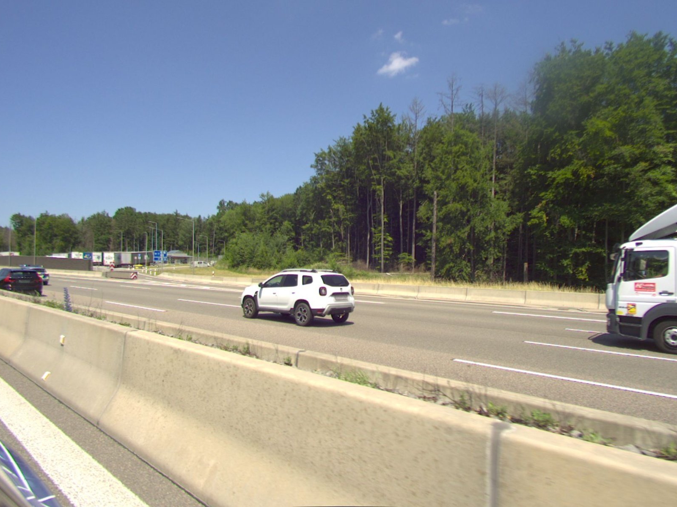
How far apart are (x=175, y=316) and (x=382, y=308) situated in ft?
25.6

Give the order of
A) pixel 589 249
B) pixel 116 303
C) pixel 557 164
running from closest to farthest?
pixel 116 303 → pixel 589 249 → pixel 557 164

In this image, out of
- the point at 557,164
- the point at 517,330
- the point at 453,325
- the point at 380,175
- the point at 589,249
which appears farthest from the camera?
the point at 380,175

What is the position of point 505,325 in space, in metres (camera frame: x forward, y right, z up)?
(13.53, 5.41, -2.28)

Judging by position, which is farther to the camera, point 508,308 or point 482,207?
point 482,207

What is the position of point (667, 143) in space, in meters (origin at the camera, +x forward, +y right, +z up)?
(40.73, 32.27, 10.46)

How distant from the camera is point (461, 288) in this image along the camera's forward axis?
25.5 metres

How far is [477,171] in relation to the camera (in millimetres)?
45118

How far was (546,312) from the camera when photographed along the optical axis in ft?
61.4

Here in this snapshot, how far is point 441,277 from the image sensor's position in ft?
165

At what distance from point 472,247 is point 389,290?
1463 inches

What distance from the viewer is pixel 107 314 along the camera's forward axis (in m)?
14.9

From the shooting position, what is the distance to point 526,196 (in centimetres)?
5149

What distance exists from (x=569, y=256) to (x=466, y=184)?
12.5 metres

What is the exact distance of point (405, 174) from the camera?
7000cm

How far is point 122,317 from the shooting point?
45.9ft

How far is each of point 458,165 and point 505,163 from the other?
1781 centimetres

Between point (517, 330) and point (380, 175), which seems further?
point (380, 175)

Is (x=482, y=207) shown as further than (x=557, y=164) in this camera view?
Yes

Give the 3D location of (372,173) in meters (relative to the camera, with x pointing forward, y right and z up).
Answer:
(72.67, 5.99, 13.51)

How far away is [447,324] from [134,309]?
39.3 feet

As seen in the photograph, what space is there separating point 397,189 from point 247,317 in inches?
2643

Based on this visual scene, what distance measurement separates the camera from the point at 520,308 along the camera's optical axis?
20652 mm
